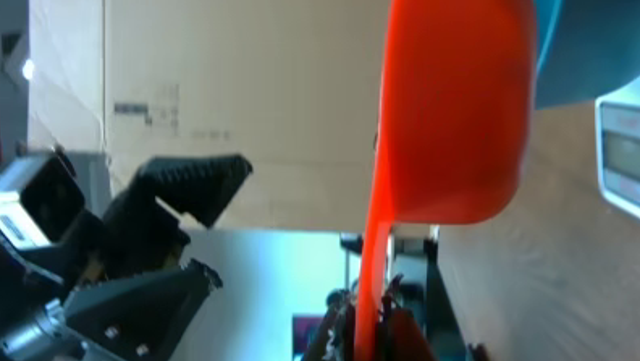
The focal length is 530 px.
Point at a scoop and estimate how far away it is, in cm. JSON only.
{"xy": [458, 75], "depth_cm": 9.3}
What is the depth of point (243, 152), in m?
1.08
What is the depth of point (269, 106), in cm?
105.7
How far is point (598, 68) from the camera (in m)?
0.21
